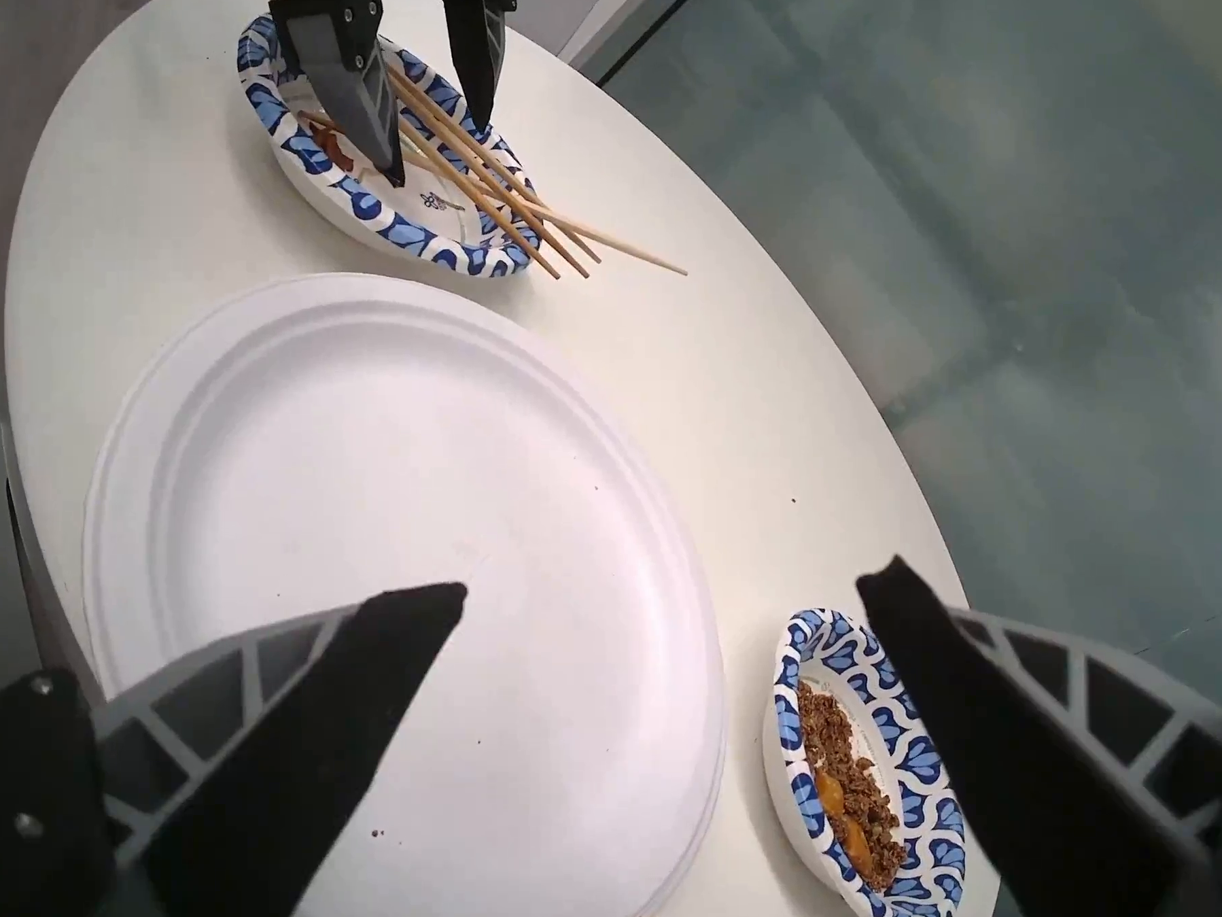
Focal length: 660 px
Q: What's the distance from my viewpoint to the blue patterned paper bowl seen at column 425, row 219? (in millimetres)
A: 375
